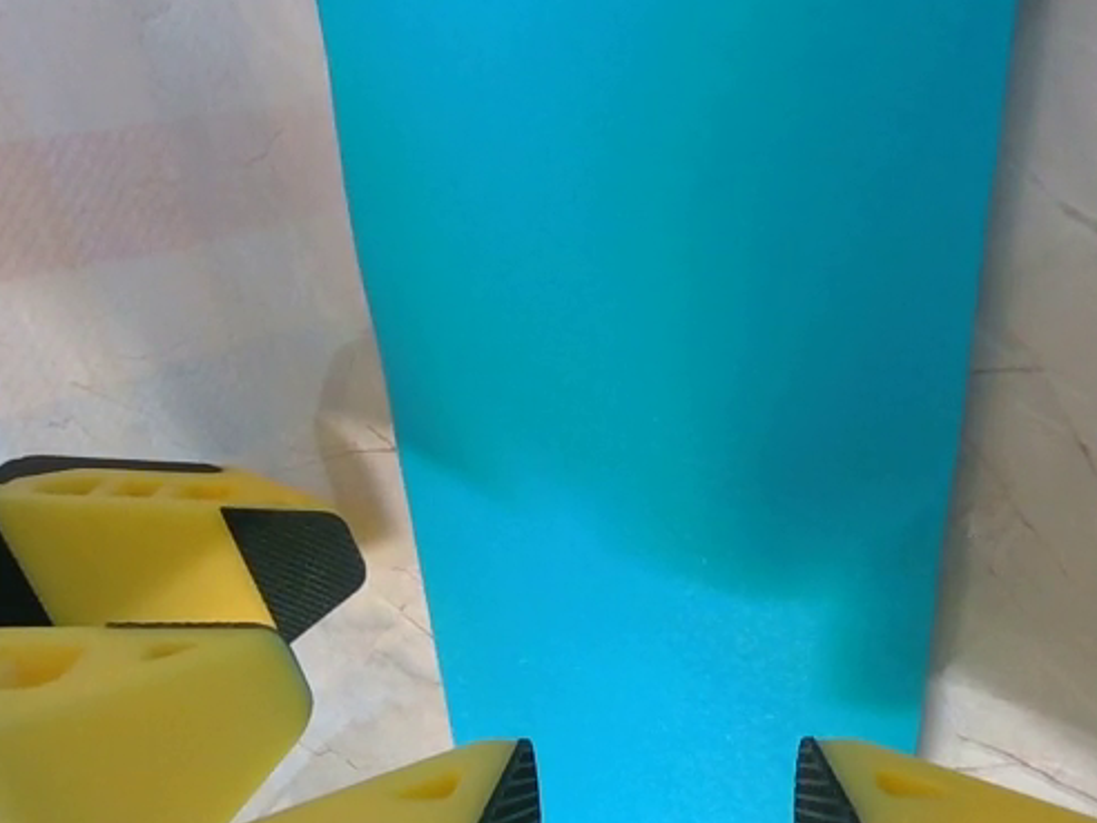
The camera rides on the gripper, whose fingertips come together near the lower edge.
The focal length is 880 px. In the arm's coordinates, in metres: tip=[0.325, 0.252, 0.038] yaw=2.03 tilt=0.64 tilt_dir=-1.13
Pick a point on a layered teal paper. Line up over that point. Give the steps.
Layered teal paper: pixel (670, 159)
Going straight down, the gripper lands at: (793, 650)
Gap right in the picture ≈ -0.019 m
Gap up in the picture ≈ 0.059 m
Picture right, in the arm's axes = (cos(yaw), sin(yaw)) = (cos(2.03), sin(2.03)) = (-0.443, 0.896)
Picture up, in the arm's axes = (-sin(yaw), cos(yaw)) = (-0.896, -0.443)
Move = gap right · picture right + gap up · picture up = -0.019 · (-0.443, 0.896) + 0.059 · (-0.896, -0.443) = (-0.044, -0.043) m
Goal = tip + move = (0.325, 0.252) + (-0.044, -0.043) = (0.281, 0.209) m
Length of the move = √((-0.044)² + (-0.043)²) = 0.062 m
Already lined up (within 0.02 m)? 0.062 ≥ 0.02, so no
